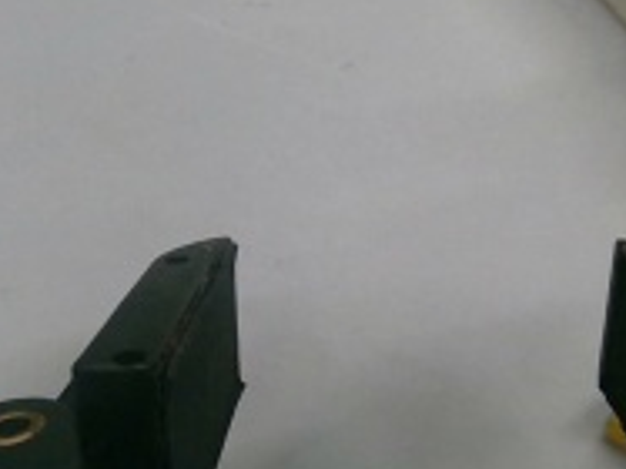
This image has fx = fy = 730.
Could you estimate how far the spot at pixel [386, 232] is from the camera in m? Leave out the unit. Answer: 0.148
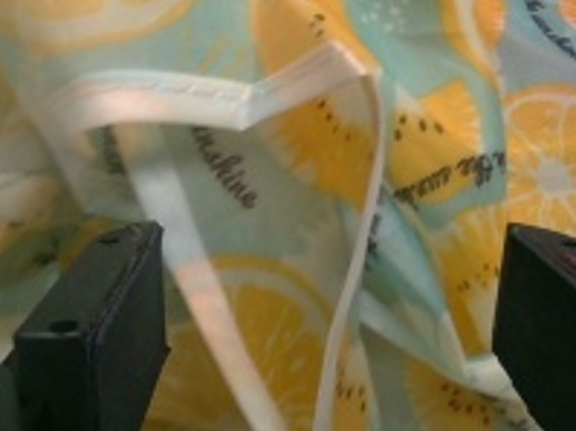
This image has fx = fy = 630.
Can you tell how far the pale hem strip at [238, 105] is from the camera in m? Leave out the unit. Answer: 0.106
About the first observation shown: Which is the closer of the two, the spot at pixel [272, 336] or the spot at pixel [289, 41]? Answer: spot at pixel [272, 336]
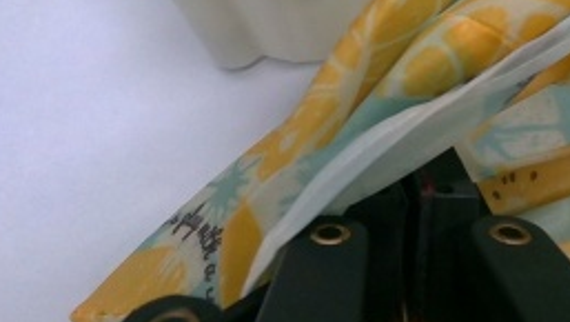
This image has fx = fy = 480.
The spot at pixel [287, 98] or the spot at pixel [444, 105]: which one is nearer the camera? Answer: spot at pixel [444, 105]
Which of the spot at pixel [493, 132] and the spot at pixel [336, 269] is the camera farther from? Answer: spot at pixel [493, 132]
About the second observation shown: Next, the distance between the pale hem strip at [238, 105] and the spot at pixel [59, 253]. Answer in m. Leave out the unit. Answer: 0.053
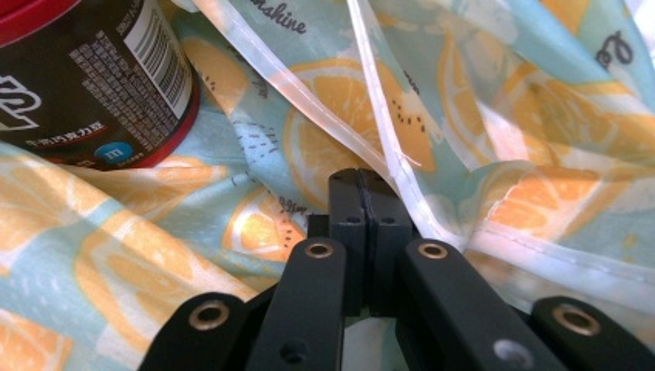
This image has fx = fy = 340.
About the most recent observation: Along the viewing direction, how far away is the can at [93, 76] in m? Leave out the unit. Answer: 0.084
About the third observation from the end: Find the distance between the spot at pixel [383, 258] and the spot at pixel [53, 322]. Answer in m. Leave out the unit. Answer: 0.063
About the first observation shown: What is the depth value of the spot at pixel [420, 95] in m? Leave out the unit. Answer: 0.175
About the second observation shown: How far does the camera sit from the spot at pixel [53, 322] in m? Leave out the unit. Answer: 0.068
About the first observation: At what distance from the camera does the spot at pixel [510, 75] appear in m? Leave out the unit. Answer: 0.181
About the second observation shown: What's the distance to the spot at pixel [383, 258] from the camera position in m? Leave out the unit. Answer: 0.113
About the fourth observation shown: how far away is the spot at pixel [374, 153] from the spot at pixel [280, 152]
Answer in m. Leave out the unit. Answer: 0.027
